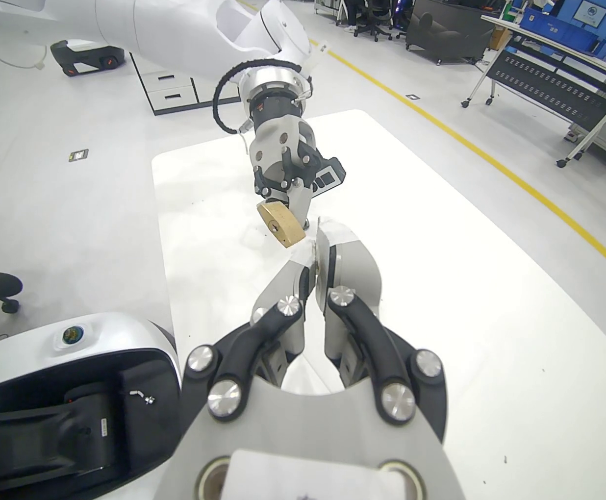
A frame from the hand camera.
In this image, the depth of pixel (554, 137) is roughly 2.18 m.
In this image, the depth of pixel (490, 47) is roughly 4.05 m.
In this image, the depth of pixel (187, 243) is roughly 0.42 m.
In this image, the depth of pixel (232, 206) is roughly 0.47 m.
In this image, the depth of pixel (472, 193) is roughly 1.63 m.
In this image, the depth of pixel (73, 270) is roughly 1.29 m.
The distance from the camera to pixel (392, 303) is 0.36 m.
